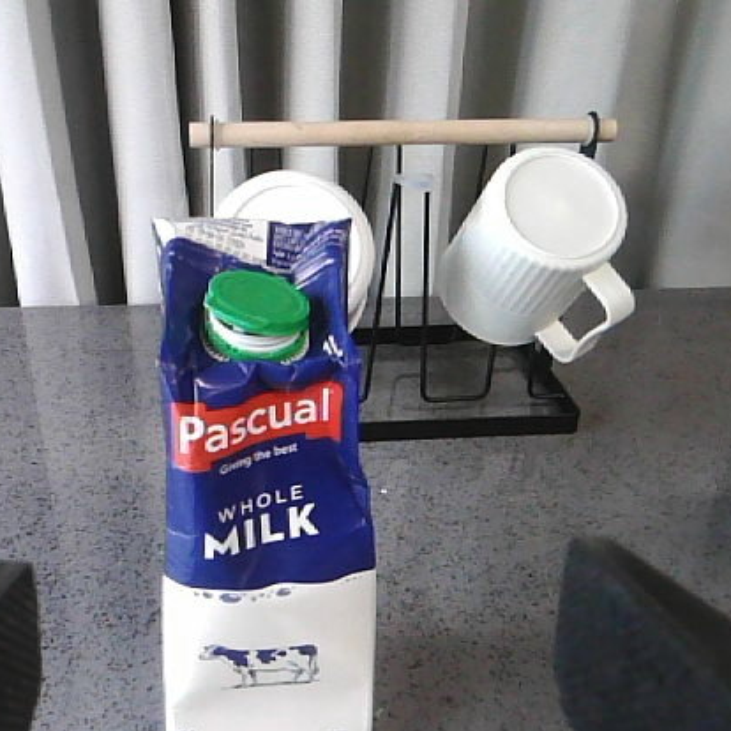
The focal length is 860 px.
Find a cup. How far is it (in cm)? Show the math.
Pixel: (541, 233)
Edges: (498, 343), (607, 173)
Size in pixels = sqrt((607 - 498)**2 + (343 - 173)**2) = 202 px
Real size ~ 11.2 cm
Depth = focal length * real size / size in pixels = 860 * 11.2 / 202 = 47.7 cm
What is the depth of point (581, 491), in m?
0.482
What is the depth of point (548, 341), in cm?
51.1
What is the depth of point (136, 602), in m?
0.405
